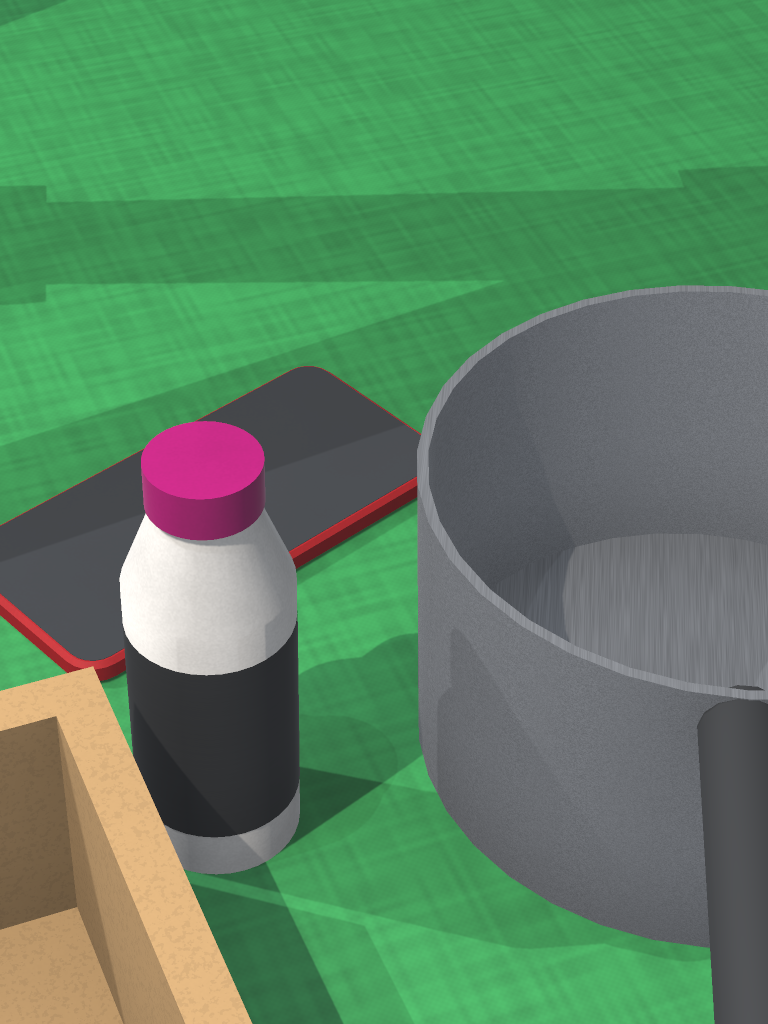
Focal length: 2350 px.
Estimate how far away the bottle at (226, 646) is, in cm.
59.8
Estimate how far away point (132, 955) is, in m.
0.554
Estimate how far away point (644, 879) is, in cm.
60.7
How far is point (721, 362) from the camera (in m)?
0.698
